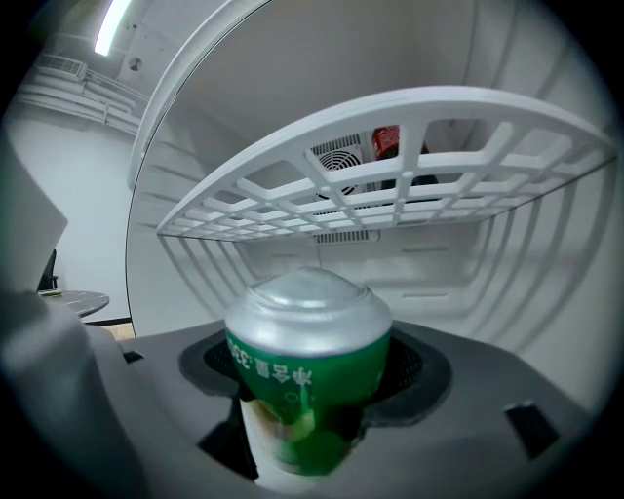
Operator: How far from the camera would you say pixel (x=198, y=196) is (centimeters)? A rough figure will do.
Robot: 6 cm
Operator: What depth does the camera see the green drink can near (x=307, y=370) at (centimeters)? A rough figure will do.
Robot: 5 cm
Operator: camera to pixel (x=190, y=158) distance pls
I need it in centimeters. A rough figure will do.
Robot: 17 cm
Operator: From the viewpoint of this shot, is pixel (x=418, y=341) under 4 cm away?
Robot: no
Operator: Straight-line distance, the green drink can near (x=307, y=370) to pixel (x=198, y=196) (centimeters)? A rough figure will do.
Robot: 10 cm
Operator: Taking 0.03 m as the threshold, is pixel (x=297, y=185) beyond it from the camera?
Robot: yes
